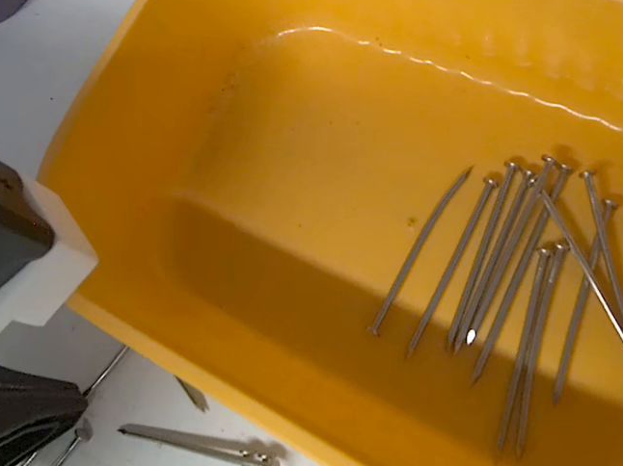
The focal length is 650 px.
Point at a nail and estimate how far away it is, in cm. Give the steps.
Position in the image: (469, 167)
Opposite edges: (371, 332), (462, 170)
Apparent span = √((462 − 371)² + (332 − 170)²) = 186 px
True span ≈ 7.1 cm
Depth = focal length × true span / apparent span = 650 × 7.1 / 186 = 24.8 cm
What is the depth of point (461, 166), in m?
0.270
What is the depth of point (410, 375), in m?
0.245
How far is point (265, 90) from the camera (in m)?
0.303
